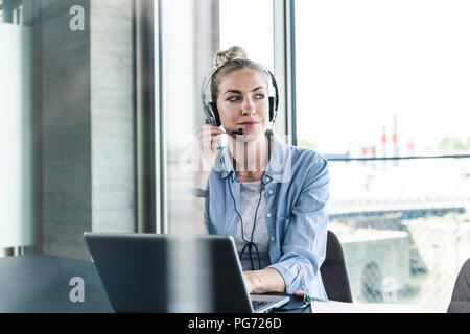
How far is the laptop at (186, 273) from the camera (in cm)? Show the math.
Edge pixels: (106, 295), (287, 296)
Real span ≈ 29.7 cm
Apparent span = sqrt((287 - 106)^2 + (296 - 295)^2) = 181 px
Focal length ≈ 480 px
Distance from the camera = focal length * real span / apparent span = 480 * 29.7 / 181 = 78.8 cm
